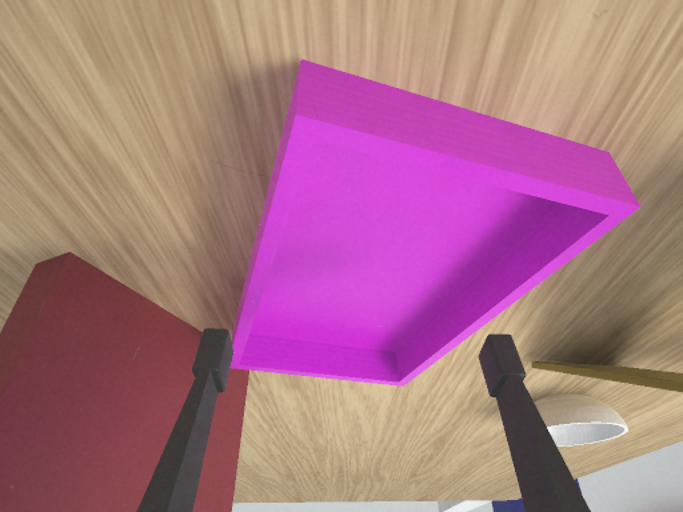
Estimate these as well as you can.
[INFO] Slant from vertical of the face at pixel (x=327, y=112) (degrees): 0°
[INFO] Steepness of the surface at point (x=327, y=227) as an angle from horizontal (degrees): 0°
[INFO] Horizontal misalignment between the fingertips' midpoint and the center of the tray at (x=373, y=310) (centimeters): 3.8 centimeters
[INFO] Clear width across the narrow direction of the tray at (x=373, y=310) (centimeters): 10.6 centimeters
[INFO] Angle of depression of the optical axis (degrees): 36°
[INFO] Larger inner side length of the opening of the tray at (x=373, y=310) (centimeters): 17.7 centimeters
